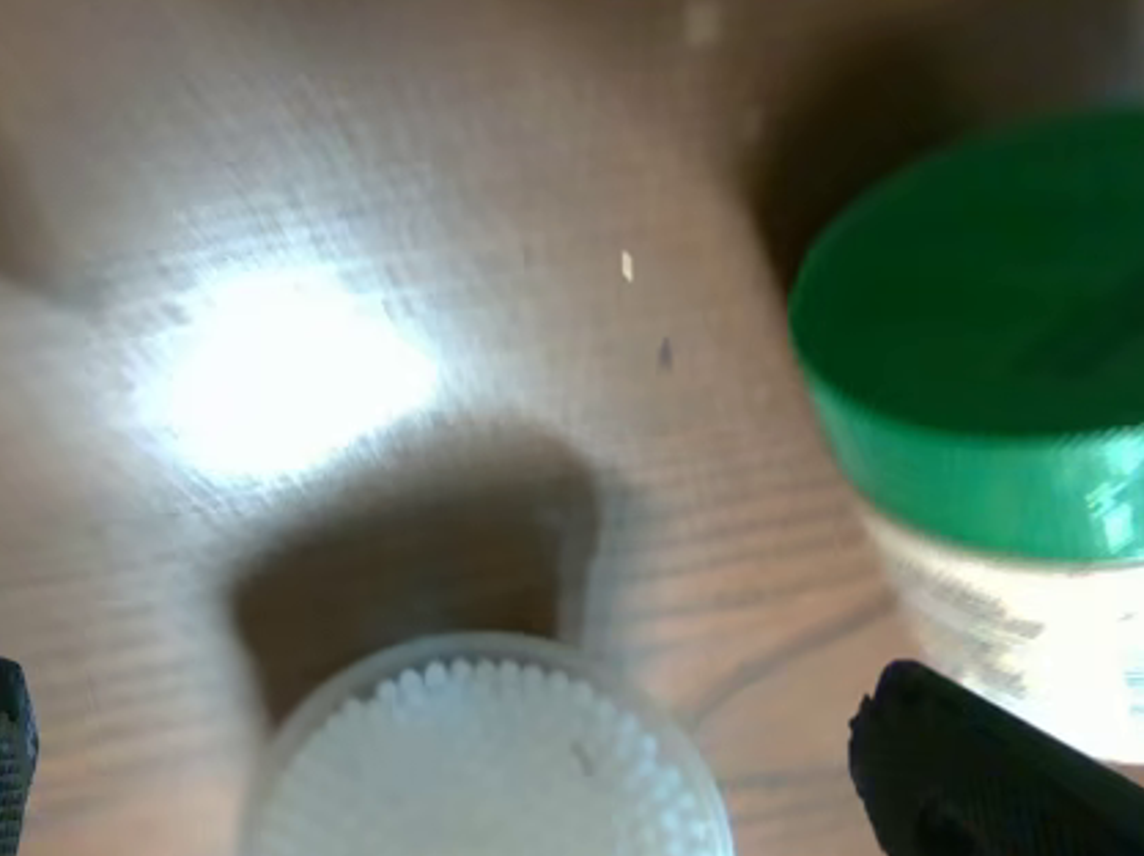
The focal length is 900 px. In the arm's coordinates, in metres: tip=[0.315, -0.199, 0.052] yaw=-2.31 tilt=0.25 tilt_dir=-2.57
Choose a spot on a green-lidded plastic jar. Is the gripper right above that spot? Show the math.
Green-lidded plastic jar: at (1054, 297)
Spot straight below the gripper: (349, 418)
Gap right in the image: about 0.084 m
Gap up in the image: about 0.033 m
Image right, in the arm's axes = (cos(yaw), sin(yaw)) = (cos(-2.31), sin(-2.31)) = (-0.674, -0.739)
Image up, in the arm's axes = (-sin(yaw), cos(yaw)) = (0.739, -0.674)
Move = gap right * image right + gap up * image up = 0.084 * (-0.674, -0.739) + 0.033 * (0.739, -0.674) = (-0.032, -0.084) m
Goal = tip + move = (0.315, -0.199) + (-0.032, -0.084) = (0.283, -0.283) m
Distance to move = sqrt((-0.032)^2 + (-0.084)^2) = 0.090 m
Lined up (within 0.02 m)? 0.090 >= 0.02, so no
